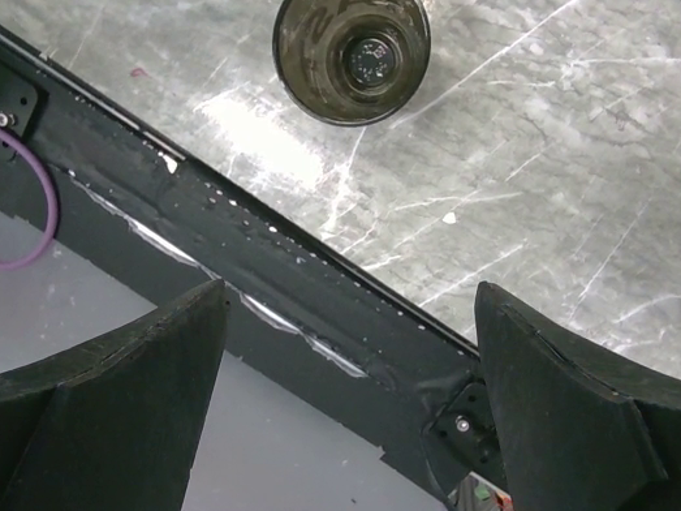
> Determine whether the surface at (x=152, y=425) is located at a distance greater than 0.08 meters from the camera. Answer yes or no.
Yes
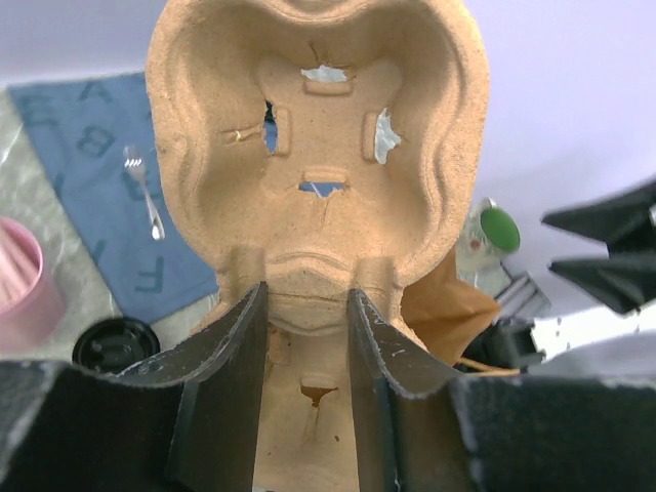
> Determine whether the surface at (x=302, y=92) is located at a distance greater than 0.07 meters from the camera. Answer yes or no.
Yes
